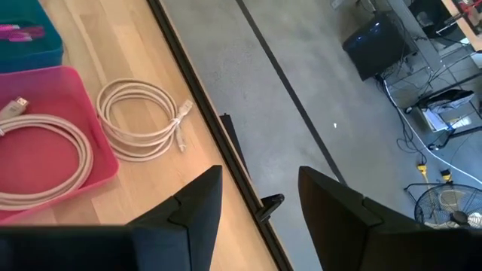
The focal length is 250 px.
- Please report the left/right offset of the pink tray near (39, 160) from the gripper. Give it in inches. Return JSON. Count left as positive.
- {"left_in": 12.1}
- What is the depth value of the pink tray in inches? Return JSON.
- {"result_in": 14.1}
- Give me the in-plane correction for aiming the gripper at the teal bin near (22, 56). Give it in inches. Return JSON. Use signs: + is left and down.
- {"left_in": 12.4, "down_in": -1.5}
- Relative to my gripper, is the black frame rail on the left or the right? Return JSON.
- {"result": "left"}
- With 4 inches more along my pointing direction, would I still be short of the teal bin? Return JSON.
- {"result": true}
